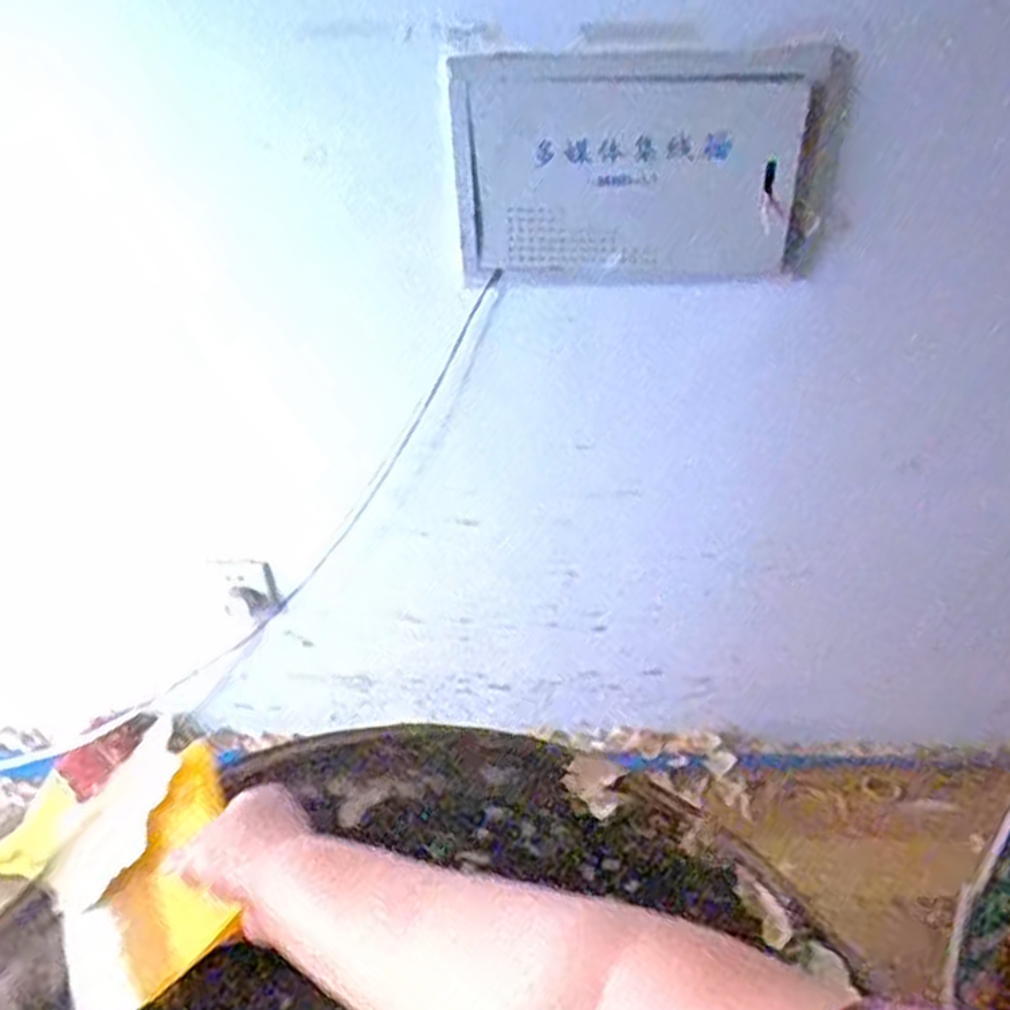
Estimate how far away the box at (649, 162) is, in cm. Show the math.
Edges: (455, 169), (836, 162)
Real size ≈ 33.9 cm
Size in pixels = √((836 − 455)² + (169 − 162)²) = 381 px
Focal length ≈ 1020 px
Distance from the camera = focal length × real size ÷ size in pixels = 1020 × 33.9 ÷ 381 = 90.8 cm
